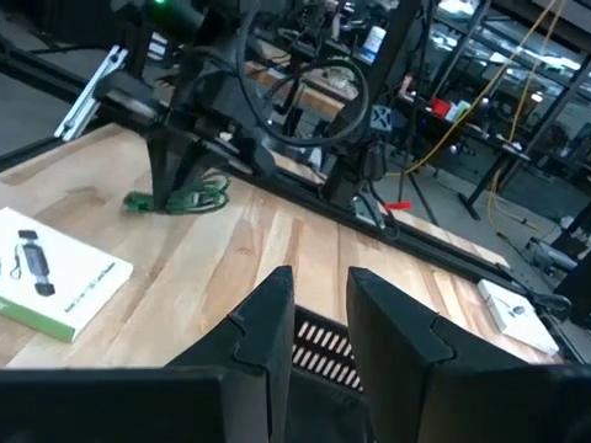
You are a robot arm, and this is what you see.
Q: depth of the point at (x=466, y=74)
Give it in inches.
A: approximately 152.4in
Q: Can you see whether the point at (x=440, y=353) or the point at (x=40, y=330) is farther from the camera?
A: the point at (x=40, y=330)
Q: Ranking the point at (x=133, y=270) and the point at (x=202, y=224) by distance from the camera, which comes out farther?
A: the point at (x=202, y=224)
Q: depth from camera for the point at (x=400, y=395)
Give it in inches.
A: approximately 2.8in
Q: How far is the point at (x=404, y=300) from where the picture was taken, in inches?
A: approximately 3.3in
